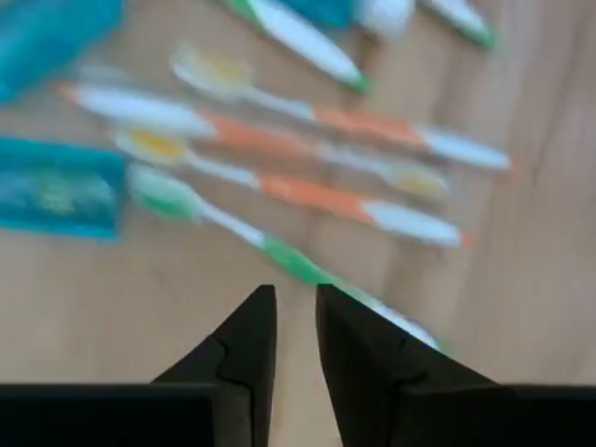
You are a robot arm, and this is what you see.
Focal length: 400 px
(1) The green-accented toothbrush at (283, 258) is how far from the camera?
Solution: 19.5 centimeters
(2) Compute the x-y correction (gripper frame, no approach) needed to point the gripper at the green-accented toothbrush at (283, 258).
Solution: right: 0.3 centimeters and down: 2.5 centimeters
